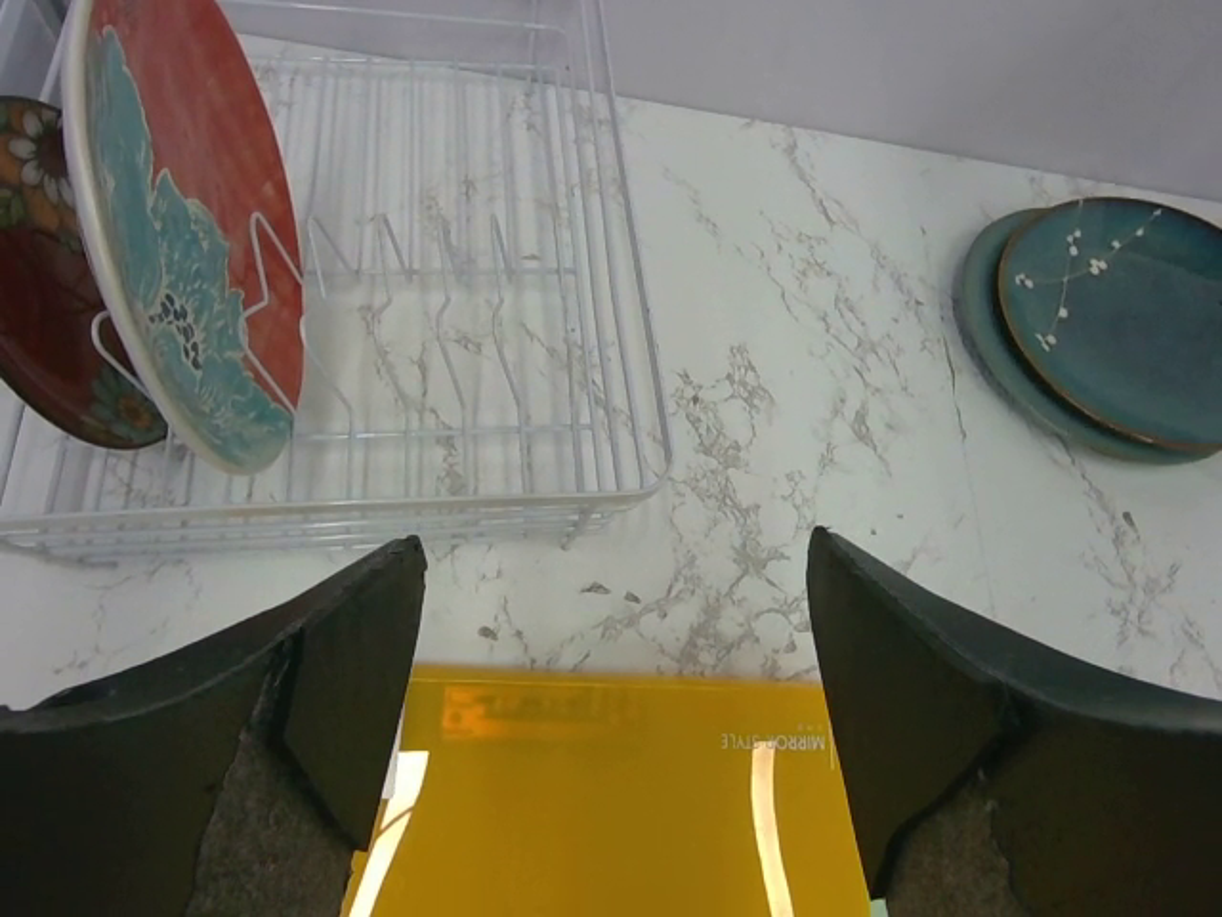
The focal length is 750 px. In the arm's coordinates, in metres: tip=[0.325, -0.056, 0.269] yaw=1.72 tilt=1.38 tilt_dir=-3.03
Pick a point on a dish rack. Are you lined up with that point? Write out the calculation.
Dish rack: pixel (482, 390)
Going straight down, the gripper lands at: (536, 733)
Gap right in the image ≈ -0.041 m
Gap up in the image ≈ 0.196 m
Image right, in the arm's axes = (cos(yaw), sin(yaw)) = (cos(1.72), sin(1.72)) = (-0.149, 0.989)
Image up, in the arm's axes = (-sin(yaw), cos(yaw)) = (-0.989, -0.149)
Move = gap right × image right + gap up × image up = -0.041 × (-0.149, 0.989) + 0.196 × (-0.989, -0.149) = (-0.188, -0.070) m
Target = tip + move = (0.325, -0.056) + (-0.188, -0.070) = (0.137, -0.126) m
Distance to move = √((-0.188)² + (-0.070)²) = 0.201 m
Lined up (within 0.02 m)? 0.201 ≥ 0.02, so no
